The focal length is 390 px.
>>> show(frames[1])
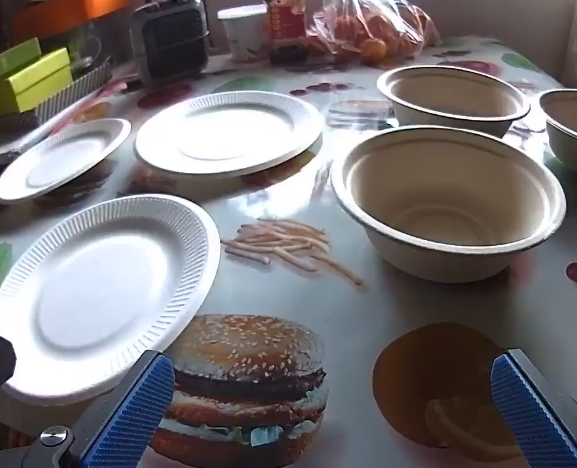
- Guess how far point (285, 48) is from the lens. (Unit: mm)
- 541 millimeters.
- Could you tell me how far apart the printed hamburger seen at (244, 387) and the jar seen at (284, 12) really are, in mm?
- 521 millimeters.
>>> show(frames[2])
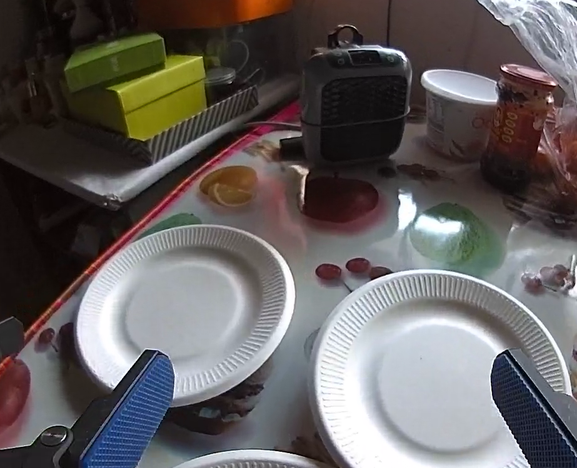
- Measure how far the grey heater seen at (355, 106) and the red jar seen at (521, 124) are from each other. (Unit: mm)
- 175 millimeters.
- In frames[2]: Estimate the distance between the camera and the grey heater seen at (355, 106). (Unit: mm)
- 370 millimeters.
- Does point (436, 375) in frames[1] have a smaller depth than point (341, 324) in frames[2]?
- Yes.
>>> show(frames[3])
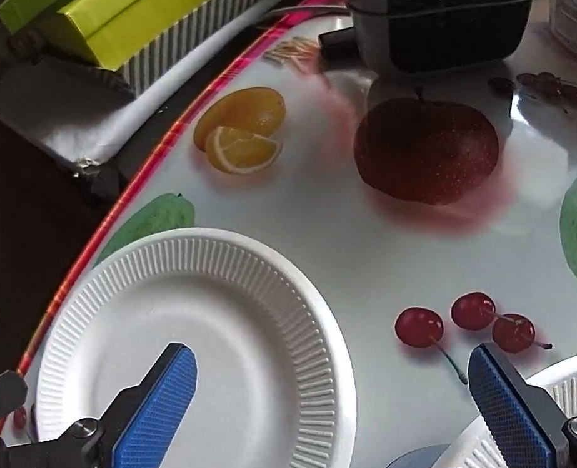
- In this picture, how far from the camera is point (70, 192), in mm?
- 952 millimeters.
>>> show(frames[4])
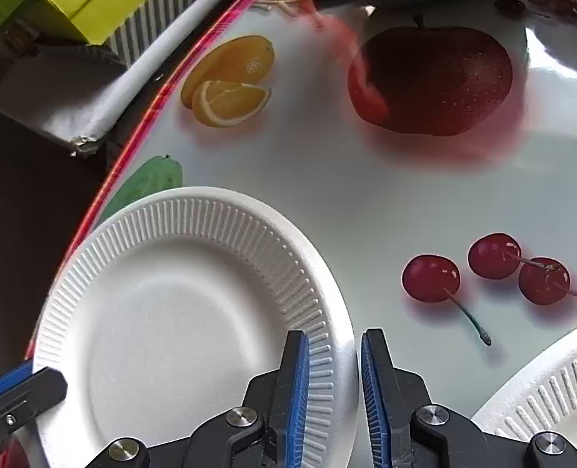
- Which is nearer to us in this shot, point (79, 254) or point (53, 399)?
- Point (53, 399).
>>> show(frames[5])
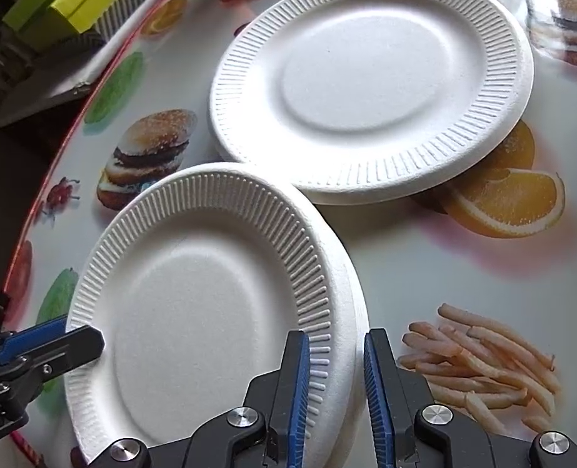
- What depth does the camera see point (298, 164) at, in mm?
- 175 millimeters.
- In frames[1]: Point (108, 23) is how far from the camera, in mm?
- 721 millimeters.
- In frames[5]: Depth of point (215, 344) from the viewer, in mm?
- 159 millimeters.
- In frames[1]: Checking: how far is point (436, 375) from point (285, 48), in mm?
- 525 millimeters.
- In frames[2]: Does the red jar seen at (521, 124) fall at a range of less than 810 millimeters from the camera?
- Yes.
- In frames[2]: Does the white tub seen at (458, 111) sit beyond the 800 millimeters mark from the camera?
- No.
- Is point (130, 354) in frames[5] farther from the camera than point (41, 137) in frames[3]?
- No.
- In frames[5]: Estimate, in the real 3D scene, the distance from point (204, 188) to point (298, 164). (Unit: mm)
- 46 millimeters.
